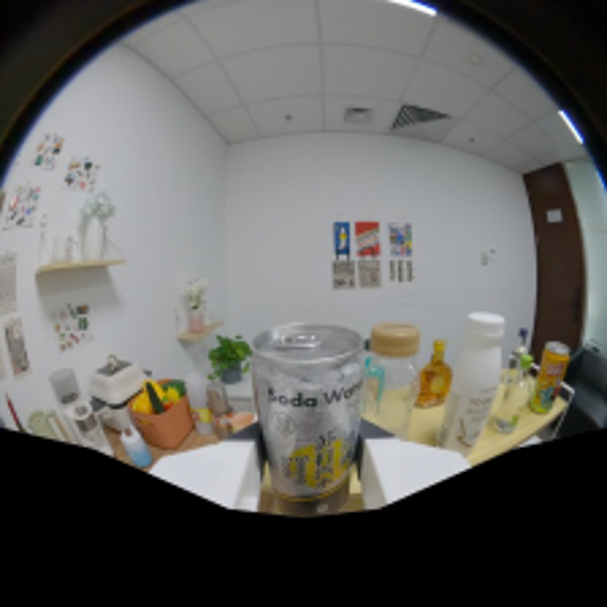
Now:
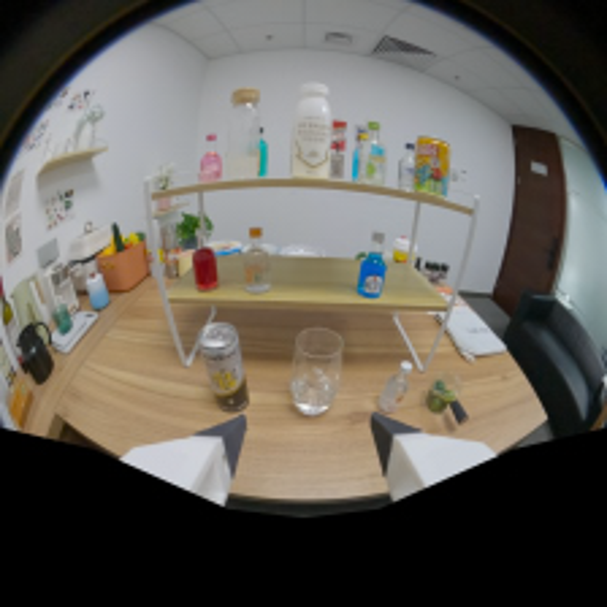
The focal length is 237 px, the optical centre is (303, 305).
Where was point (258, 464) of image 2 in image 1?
out of view
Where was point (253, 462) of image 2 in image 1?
out of view
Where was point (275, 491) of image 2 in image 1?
out of view
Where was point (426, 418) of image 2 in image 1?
out of view
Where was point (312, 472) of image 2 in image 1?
out of view
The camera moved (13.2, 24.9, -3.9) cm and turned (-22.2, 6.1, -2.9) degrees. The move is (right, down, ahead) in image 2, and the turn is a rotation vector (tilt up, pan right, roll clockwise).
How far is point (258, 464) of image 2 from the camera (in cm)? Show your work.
Same point in image 1: out of view, so can't triangulate
Estimated depth ≈ 27.0 cm
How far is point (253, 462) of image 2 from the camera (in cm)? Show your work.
Same point in image 1: out of view, so can't triangulate
Estimated depth ≈ 27.3 cm
